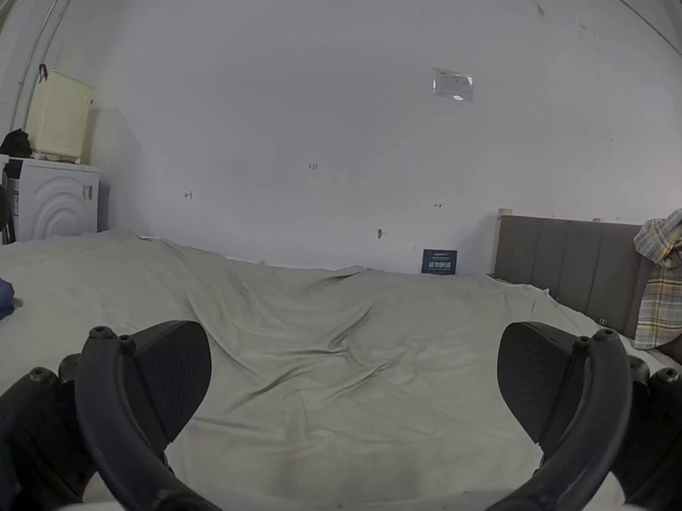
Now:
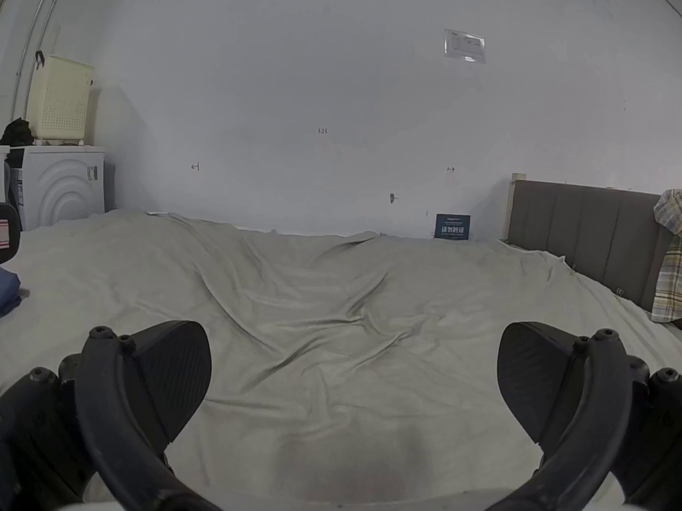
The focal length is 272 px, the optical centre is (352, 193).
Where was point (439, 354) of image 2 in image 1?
[417, 385]
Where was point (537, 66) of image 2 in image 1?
[524, 102]
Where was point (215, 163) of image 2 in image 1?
[208, 192]
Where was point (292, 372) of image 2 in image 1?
[274, 397]
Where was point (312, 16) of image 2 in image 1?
[307, 53]
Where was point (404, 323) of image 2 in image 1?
[385, 355]
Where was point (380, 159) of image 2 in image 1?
[369, 195]
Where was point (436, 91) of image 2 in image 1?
[424, 129]
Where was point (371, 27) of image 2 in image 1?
[364, 66]
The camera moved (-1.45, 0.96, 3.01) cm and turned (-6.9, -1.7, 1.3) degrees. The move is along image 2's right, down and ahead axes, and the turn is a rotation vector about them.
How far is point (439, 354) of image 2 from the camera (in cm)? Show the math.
Same point in image 1: (417, 385)
Lens distortion: too large to triangulate
Depth by eye ≈ 39.1 cm
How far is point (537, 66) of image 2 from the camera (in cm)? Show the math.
Same point in image 1: (524, 102)
Lens distortion: too large to triangulate
Depth by eye ≈ 118.6 cm
